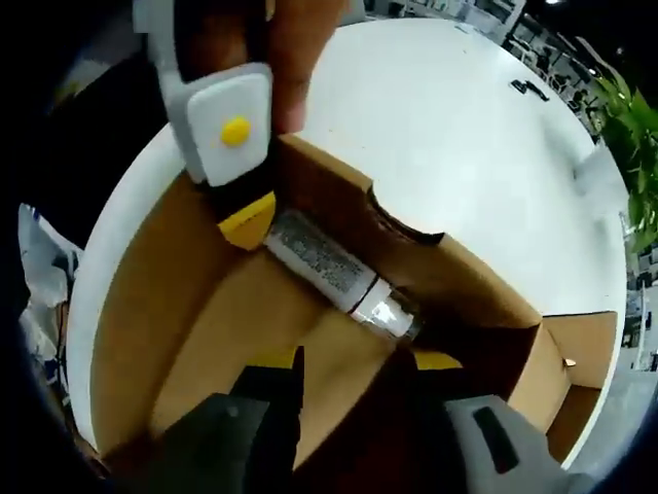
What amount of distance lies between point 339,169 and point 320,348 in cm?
11.5

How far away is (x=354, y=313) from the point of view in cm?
11.9

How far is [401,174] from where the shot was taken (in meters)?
0.18

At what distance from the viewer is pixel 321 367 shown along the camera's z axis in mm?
131

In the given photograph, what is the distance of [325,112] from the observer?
19.0cm

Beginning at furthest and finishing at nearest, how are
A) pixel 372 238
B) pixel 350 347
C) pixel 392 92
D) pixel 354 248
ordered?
pixel 392 92
pixel 350 347
pixel 354 248
pixel 372 238

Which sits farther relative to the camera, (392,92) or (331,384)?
(392,92)

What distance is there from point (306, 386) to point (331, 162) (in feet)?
0.45

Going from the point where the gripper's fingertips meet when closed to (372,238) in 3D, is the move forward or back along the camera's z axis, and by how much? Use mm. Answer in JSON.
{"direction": "back", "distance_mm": 38}

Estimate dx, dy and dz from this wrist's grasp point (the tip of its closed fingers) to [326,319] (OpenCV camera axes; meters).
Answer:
(-0.023, -0.010, 0.012)

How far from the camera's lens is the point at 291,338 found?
0.13 meters

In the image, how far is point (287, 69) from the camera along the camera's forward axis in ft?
0.14

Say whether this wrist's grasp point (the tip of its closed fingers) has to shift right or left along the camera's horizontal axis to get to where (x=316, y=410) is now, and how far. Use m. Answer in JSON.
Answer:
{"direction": "left", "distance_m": 0.031}

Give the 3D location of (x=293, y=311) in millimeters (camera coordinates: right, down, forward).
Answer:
(-34, 40, 138)

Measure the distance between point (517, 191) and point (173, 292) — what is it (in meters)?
0.34

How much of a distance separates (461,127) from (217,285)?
304 millimetres

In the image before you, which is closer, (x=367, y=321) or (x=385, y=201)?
(x=367, y=321)

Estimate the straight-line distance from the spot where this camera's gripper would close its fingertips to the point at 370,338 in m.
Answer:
0.01

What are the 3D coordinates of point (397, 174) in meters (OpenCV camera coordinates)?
(0.046, -0.067, 0.176)

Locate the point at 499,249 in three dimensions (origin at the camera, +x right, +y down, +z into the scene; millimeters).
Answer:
(147, -2, 168)

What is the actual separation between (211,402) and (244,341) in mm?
85

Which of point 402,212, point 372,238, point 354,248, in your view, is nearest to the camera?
point 372,238

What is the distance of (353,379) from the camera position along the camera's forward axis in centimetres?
13.1

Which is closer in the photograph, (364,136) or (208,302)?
(208,302)

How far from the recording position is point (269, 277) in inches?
5.59

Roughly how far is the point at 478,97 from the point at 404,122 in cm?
21.0

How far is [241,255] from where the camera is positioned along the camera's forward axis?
141 millimetres
